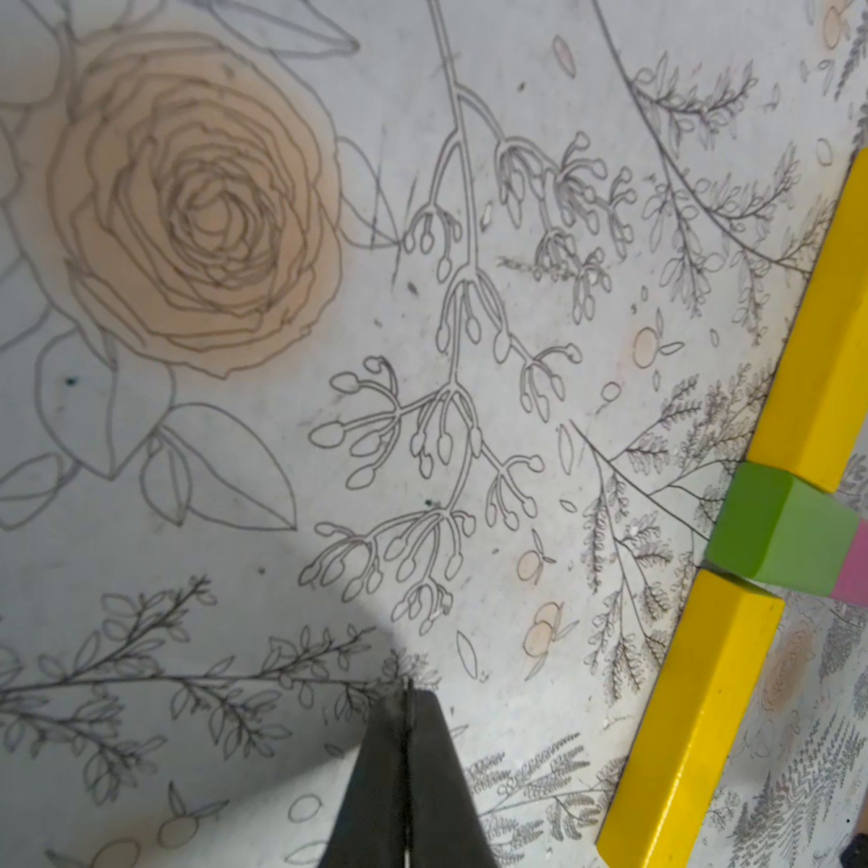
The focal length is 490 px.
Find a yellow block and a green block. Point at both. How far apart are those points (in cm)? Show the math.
Yellow block: at (730, 622), depth ≈ 13.7 cm
Green block: at (783, 532), depth ≈ 13.7 cm
Gap across the image ≈ 2.8 cm
Depth gap = 13.7 - 13.7 = 0.0 cm
Total distance = √(gap across the image² + depth gap²) = √(2.8² + 0.0²) = 2.8 cm
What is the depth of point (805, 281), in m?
0.142
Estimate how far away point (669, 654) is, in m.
0.148
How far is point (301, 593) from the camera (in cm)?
8.3
